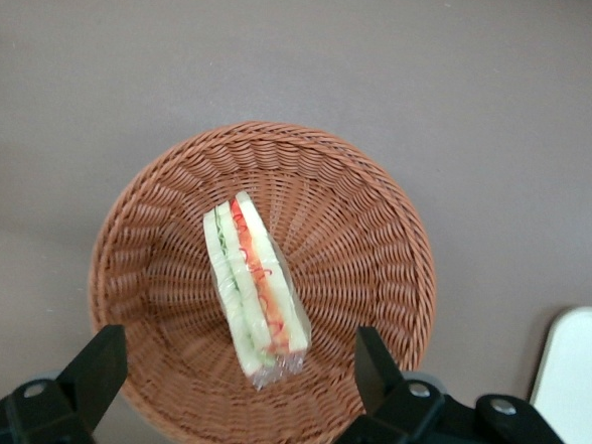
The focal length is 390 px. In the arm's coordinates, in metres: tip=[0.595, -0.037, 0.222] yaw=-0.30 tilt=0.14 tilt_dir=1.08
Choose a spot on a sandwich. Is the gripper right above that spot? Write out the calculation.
Sandwich: at (255, 282)
Going straight down, the gripper lands at: (250, 275)
Offset right in the image ≈ 0.002 m
Offset up in the image ≈ -0.004 m
Image right, in the arm's axes = (cos(yaw), sin(yaw)) = (cos(-0.30), sin(-0.30)) = (0.955, -0.296)
Image up, in the arm's axes = (-sin(yaw), cos(yaw)) = (0.296, 0.955)
Move = offset right × image right + offset up × image up = 0.002 × (0.955, -0.296) + (-0.004) × (0.296, 0.955) = (0.001, -0.004) m
Target = tip + move = (0.595, -0.037) + (0.001, -0.004) = (0.596, -0.041) m
Distance to move = √(0.001² + (-0.004)²) = 0.004 m
Lined up (within 0.02 m)? 0.004 < 0.02, so yes
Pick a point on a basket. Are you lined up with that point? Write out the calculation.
Basket: at (372, 243)
Going straight down, the gripper lands at: (250, 275)
Offset right in the image ≈ 0.112 m
Offset up in the image ≈ 0.013 m
Image right, in the arm's axes = (cos(yaw), sin(yaw)) = (cos(-0.30), sin(-0.30)) = (0.955, -0.296)
Image up, in the arm's axes = (-sin(yaw), cos(yaw)) = (0.296, 0.955)
Move = offset right × image right + offset up × image up = 0.112 × (0.955, -0.296) + 0.013 × (0.296, 0.955) = (0.111, -0.021) m
Target = tip + move = (0.595, -0.037) + (0.111, -0.021) = (0.706, -0.058) m
Distance to move = √(0.111² + (-0.021)²) = 0.113 m
Lined up (within 0.02 m)? 0.113 ≥ 0.02, so no
